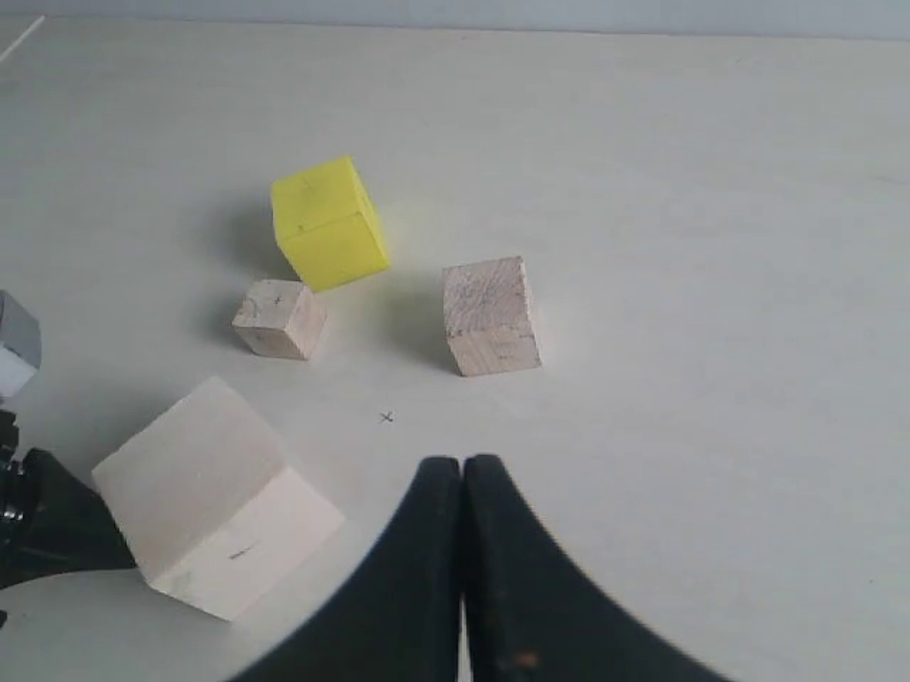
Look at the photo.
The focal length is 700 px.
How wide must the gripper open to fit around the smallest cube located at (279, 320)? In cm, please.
5.3 centimeters
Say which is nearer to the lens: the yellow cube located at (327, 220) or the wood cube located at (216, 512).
The wood cube
